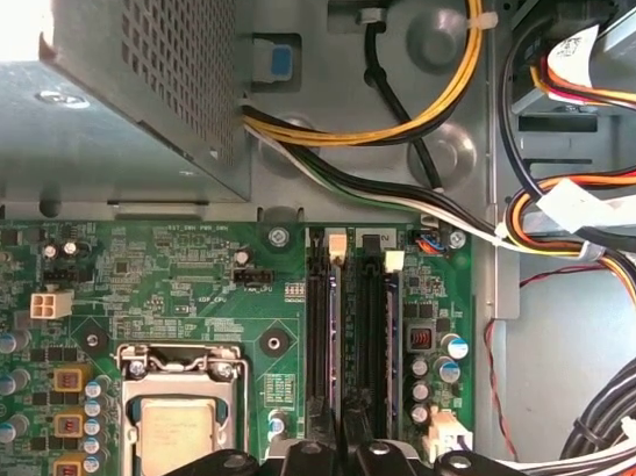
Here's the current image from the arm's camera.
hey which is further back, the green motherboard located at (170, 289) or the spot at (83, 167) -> I think the green motherboard located at (170, 289).
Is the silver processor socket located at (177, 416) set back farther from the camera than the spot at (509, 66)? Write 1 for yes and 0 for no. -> 1
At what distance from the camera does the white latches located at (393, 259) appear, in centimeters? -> The camera is 17.1 centimeters from the white latches located at (393, 259).
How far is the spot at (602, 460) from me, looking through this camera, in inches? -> About 5.3 inches from the camera.
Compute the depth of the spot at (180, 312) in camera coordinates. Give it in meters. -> 0.188 meters from the camera.
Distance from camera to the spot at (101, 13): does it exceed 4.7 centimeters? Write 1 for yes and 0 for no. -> 1
